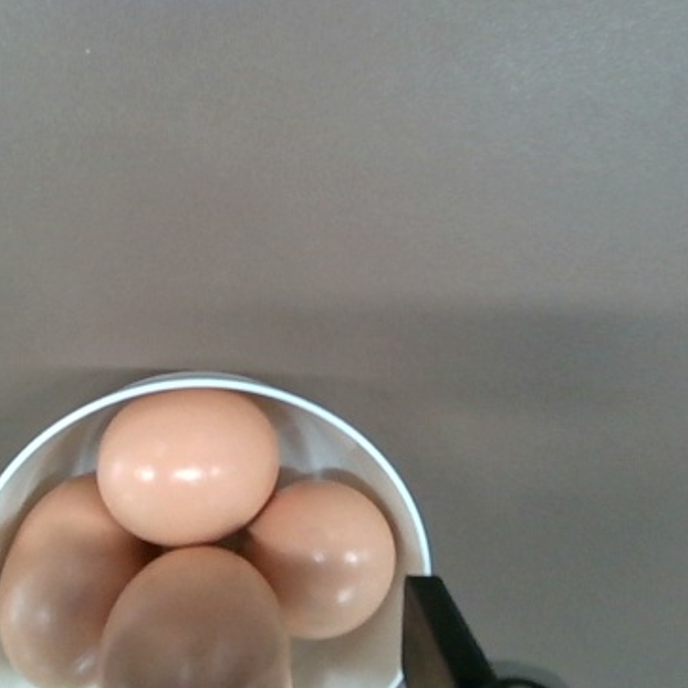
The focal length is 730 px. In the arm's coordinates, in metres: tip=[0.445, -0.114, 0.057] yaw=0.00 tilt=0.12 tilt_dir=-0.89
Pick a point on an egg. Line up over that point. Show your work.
Egg: pixel (189, 458)
Spot straight below the gripper: (194, 590)
Offset right in the picture ≈ 0.000 m
Offset up in the picture ≈ 0.027 m
Picture right, in the arm's axes = (cos(yaw), sin(yaw)) = (cos(0.00), sin(0.00)) = (1.000, 0.000)
Picture up, in the arm's axes = (-sin(yaw), cos(yaw)) = (0.000, 1.000)
Move = offset right × picture right + offset up × picture up = 0.000 × (1.000, 0.000) + 0.027 × (0.000, 1.000) = (0.000, 0.027) m
Target = tip + move = (0.445, -0.114) + (0.000, 0.027) = (0.445, -0.087) m
Distance to move = √(0.000² + 0.027²) = 0.027 m
Already lined up (within 0.02 m)? 0.027 ≥ 0.02, so no
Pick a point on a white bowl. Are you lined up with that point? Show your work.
White bowl: pixel (344, 675)
Spot straight below the gripper: (194, 590)
Offset right in the picture ≈ 0.040 m
Offset up in the picture ≈ -0.042 m
Picture right, in the arm's axes = (cos(yaw), sin(yaw)) = (cos(0.00), sin(0.00)) = (1.000, 0.000)
Picture up, in the arm's axes = (-sin(yaw), cos(yaw)) = (0.000, 1.000)
Move = offset right × picture right + offset up × picture up = 0.040 × (1.000, 0.000) + (-0.042) × (0.000, 1.000) = (0.040, -0.042) m
Target = tip + move = (0.445, -0.114) + (0.040, -0.042) = (0.485, -0.156) m
Distance to move = √(0.040² + (-0.042)²) = 0.058 m
Lined up (within 0.02 m)? 0.058 ≥ 0.02, so no
